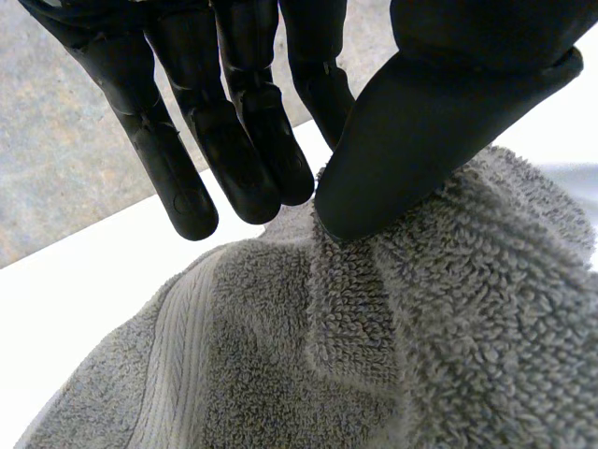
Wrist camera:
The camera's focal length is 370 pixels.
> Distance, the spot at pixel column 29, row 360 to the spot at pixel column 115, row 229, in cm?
26.5 centimeters
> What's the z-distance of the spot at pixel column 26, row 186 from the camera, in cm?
58.6 centimeters
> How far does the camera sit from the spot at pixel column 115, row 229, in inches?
23.3 inches
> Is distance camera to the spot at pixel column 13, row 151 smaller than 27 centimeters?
No
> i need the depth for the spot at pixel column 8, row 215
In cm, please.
58.7 centimeters
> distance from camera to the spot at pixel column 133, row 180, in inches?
25.6 inches
